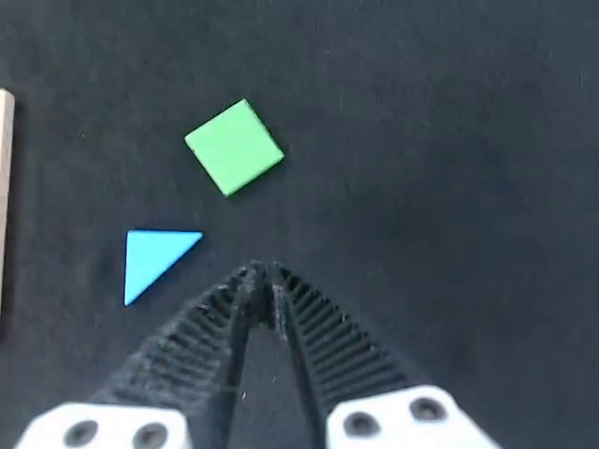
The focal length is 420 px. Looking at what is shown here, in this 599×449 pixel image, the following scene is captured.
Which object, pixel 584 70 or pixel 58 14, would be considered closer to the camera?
pixel 58 14

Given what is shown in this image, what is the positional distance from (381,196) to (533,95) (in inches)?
4.38

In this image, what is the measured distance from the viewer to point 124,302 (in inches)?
7.92

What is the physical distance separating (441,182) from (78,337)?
19.8cm

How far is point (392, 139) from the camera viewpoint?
0.230m

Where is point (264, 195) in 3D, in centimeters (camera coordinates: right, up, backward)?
(-1.5, 1.1, -21.6)

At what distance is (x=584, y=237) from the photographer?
0.805 ft

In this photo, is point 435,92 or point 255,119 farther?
point 435,92

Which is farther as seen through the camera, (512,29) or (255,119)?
(512,29)

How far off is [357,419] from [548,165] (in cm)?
22.7

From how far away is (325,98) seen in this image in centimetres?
22.6

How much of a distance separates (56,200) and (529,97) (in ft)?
0.848

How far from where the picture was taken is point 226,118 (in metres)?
0.206

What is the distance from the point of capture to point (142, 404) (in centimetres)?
7.9

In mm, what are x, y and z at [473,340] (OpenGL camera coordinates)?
(96, -65, -229)

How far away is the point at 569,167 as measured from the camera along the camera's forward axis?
24.7cm

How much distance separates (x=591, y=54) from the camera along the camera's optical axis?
25.6cm

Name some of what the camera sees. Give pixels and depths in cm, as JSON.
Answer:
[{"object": "blue triangle", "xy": [151, 261], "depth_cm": 20.2}]
